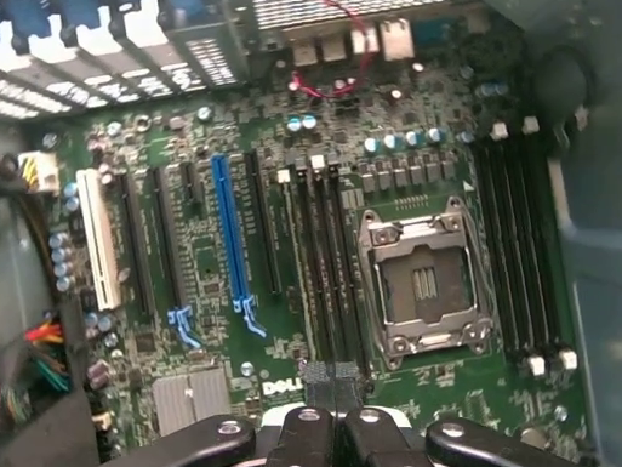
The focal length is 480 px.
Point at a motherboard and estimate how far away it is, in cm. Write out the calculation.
Location: (264, 229)
Opposite edges: (85, 307), (557, 232)
Size in pixels = √((557 − 85)² + (307 − 232)²) = 478 px
Real size ≈ 30.9 cm
Distance from the camera = focal length × real size ÷ size in pixels = 480 × 30.9 ÷ 478 = 31.0 cm
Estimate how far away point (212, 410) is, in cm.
30.0
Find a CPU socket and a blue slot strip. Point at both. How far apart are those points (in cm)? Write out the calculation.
CPU socket: at (426, 303), depth ≈ 30.7 cm
Blue slot strip: at (243, 302), depth ≈ 29.5 cm
Gap across the image ≈ 11.6 cm
Depth gap = 30.7 − 29.5 = 1.2 cm
Distance = √(gap across the image² + depth gap²) = √(11.6² + 1.2²) = 11.7 cm
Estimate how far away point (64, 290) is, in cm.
30.1
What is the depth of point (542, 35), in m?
0.285
